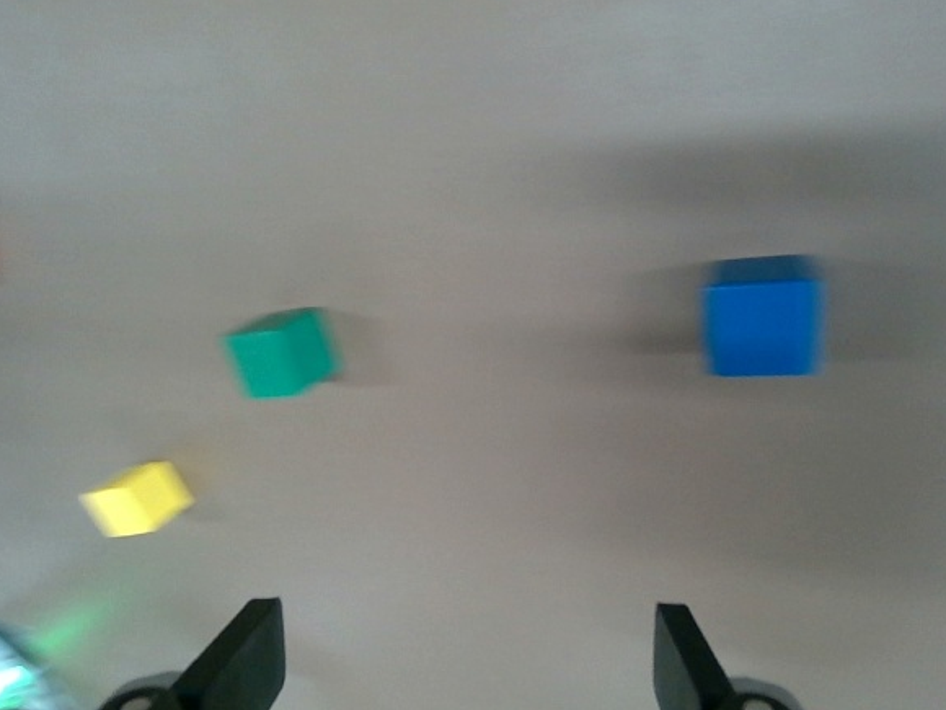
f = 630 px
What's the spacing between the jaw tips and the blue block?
0.215 m
